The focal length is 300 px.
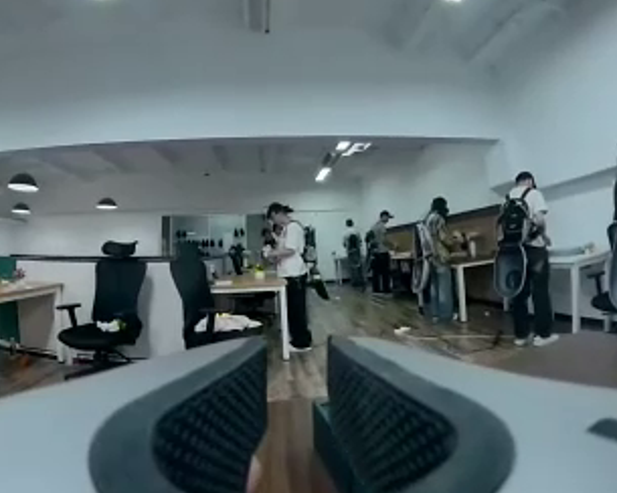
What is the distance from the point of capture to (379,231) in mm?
5426

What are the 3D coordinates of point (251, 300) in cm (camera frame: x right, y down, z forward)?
(-81.4, 79.0, 442.8)

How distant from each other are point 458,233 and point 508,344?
1.851 m

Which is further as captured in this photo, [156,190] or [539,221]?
[156,190]

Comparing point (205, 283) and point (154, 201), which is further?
point (154, 201)

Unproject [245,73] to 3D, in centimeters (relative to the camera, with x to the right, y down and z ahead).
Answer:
(-64.2, -174.9, 274.4)

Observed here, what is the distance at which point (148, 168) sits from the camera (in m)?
4.790

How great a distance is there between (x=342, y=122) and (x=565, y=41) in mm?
2440

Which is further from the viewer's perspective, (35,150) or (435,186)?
(435,186)

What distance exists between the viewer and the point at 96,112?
253.1 centimetres

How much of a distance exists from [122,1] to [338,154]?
3.974m

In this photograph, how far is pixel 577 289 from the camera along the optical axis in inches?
85.75

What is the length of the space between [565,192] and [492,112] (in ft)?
4.183

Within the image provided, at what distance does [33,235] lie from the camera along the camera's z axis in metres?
4.543

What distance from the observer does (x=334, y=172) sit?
546.6cm

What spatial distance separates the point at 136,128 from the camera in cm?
260.5

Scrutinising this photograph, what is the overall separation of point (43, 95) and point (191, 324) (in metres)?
2.969

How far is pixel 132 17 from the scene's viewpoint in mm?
2433

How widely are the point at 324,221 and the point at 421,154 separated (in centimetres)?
216.5

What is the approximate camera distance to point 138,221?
488.1 centimetres

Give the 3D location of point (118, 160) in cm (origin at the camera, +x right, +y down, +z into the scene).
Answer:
(-324.8, -137.3, 452.3)
